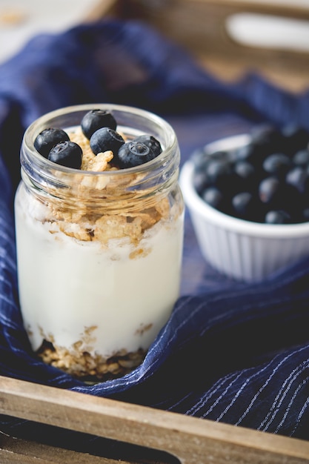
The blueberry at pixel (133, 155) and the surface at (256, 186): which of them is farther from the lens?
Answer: surface at (256, 186)
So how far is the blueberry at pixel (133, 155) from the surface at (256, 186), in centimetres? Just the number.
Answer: 15.6
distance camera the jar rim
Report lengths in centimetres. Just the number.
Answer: 46.6
